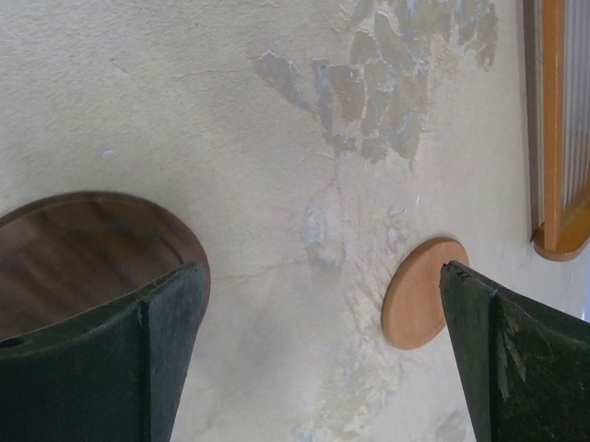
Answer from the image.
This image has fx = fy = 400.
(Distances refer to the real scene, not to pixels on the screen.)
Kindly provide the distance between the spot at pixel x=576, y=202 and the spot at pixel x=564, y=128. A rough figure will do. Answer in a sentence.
The spot at pixel x=576, y=202 and the spot at pixel x=564, y=128 are 9cm apart.
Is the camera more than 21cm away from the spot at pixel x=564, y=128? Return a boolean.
true
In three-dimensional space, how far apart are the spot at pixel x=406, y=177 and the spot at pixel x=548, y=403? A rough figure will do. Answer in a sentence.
The straight-line distance between the spot at pixel x=406, y=177 and the spot at pixel x=548, y=403 is 18cm.
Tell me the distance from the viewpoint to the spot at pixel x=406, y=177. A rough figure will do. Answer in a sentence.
In camera coordinates, the spot at pixel x=406, y=177 has a depth of 24cm.
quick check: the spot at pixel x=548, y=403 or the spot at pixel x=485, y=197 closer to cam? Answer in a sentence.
When the spot at pixel x=548, y=403 and the spot at pixel x=485, y=197 are compared by distance to the camera, the closer is the spot at pixel x=548, y=403.
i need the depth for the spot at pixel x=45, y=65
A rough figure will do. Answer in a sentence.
The range from the camera to the spot at pixel x=45, y=65 is 13cm.
